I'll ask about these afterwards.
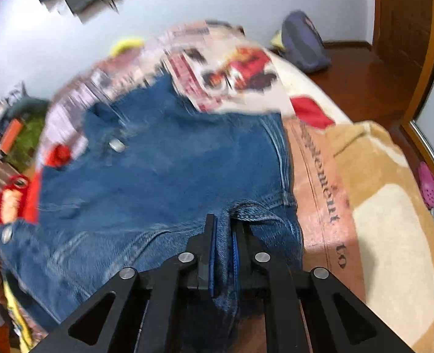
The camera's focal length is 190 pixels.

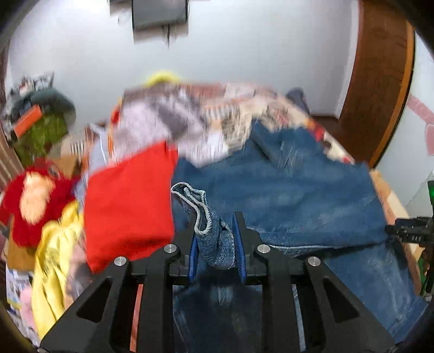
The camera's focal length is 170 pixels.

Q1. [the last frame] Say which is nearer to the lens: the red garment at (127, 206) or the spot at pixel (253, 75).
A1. The red garment at (127, 206)

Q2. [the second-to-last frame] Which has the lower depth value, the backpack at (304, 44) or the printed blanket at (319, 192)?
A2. The printed blanket

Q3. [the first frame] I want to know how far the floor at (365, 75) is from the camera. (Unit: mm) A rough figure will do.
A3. Around 889 mm

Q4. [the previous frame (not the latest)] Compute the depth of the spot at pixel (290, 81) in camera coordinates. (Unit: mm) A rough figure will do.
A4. Around 320 mm

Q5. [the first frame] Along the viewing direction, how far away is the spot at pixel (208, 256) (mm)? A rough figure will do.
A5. Around 81 mm

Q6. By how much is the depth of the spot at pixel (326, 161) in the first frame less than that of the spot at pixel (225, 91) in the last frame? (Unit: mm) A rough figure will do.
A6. 426 mm

